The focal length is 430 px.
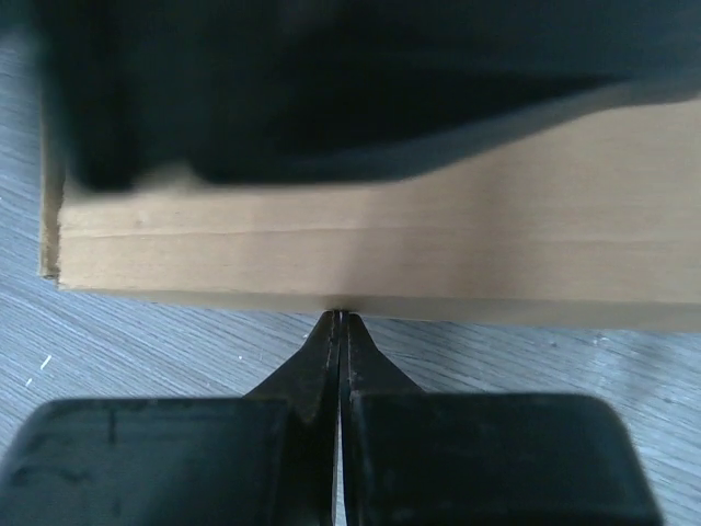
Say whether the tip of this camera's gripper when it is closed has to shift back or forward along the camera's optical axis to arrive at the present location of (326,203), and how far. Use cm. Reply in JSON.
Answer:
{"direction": "back", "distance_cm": 4.2}

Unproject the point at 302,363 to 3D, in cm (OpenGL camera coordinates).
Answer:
(-1.0, -2.2, -9.8)

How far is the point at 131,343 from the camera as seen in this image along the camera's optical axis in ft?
0.668

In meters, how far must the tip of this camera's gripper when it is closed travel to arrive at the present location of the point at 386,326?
0.025

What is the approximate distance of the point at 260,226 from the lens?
0.113 metres

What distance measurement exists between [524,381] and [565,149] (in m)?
0.089

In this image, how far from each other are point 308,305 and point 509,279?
0.191 feet

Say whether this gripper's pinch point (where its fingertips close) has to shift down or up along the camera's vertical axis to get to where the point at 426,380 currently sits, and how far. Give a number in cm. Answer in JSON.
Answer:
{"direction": "down", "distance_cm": 2.4}

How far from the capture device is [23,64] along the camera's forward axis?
22.3 cm

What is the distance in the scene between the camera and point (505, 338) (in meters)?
0.152

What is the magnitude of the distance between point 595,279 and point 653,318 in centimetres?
3.3

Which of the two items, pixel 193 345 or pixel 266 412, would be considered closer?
pixel 266 412

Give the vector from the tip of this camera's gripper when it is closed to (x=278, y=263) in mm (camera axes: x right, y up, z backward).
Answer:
(-15, 19, 38)

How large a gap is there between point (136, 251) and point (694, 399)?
178mm

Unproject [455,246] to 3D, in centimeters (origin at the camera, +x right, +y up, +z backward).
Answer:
(2.5, 0.5, -9.8)

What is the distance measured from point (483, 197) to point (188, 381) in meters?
0.156

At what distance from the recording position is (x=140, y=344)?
0.202 m

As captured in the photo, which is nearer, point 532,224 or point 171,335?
point 532,224

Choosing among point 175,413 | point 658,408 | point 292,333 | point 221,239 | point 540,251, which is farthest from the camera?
point 292,333

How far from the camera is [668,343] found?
0.448 ft

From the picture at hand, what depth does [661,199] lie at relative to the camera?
87 mm

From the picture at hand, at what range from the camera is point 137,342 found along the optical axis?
0.664 ft

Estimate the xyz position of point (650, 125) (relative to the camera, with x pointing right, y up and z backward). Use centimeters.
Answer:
(6.2, 2.9, -8.7)

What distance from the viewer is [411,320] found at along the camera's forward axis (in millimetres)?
161

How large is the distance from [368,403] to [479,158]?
0.250 feet

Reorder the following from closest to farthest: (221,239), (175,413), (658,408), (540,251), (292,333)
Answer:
(175,413) → (540,251) → (221,239) → (658,408) → (292,333)

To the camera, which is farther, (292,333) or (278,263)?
(292,333)
